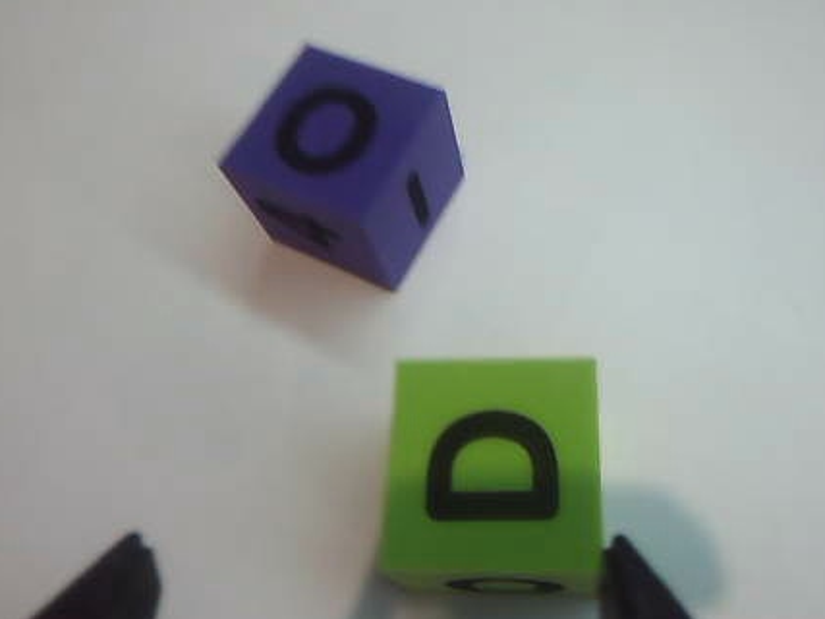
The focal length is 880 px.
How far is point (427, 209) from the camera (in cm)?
28.9
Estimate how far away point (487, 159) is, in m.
0.311
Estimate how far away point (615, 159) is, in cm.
30.4
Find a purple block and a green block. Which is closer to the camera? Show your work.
Purple block: at (346, 161), depth ≈ 25.7 cm
Green block: at (493, 503), depth ≈ 20.5 cm
Comparison: 20.5 < 25.7
Closer to the camera: green block
